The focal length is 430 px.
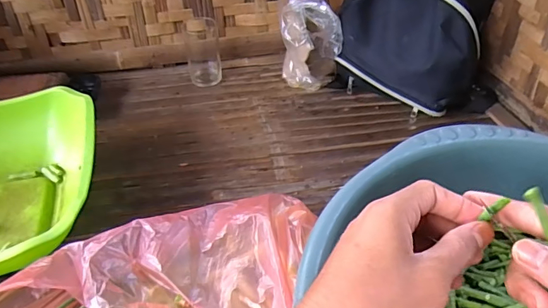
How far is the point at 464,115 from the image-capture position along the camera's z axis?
2.325 feet

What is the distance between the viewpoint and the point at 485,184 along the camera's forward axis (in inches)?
15.52

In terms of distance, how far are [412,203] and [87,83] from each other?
686 millimetres

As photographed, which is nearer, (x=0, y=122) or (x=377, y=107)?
(x=0, y=122)

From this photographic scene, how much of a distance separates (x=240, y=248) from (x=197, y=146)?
1.102 feet

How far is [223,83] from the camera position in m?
0.807

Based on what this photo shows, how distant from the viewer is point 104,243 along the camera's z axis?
0.328 meters

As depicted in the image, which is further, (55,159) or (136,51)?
(136,51)

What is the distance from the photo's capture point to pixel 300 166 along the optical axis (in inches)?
24.07

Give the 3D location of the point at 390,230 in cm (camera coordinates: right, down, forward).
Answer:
(6.1, 4.0, 22.5)

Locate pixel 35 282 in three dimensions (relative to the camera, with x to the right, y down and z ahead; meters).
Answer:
(-0.161, 0.087, 0.290)

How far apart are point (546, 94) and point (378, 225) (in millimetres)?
525

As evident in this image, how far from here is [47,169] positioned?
0.584 m

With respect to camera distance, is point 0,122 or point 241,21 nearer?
point 0,122

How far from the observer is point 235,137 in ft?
2.173

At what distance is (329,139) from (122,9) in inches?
17.46

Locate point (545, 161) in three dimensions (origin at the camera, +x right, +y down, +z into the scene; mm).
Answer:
(239, 7, 377)

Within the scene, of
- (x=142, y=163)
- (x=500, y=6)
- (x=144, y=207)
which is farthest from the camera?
(x=500, y=6)

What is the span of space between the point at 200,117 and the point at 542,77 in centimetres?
51.8

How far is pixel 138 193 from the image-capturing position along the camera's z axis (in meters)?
0.566

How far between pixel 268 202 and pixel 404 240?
0.542 ft

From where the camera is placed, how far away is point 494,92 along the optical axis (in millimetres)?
713

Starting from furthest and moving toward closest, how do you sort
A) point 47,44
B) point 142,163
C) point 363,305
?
point 47,44, point 142,163, point 363,305
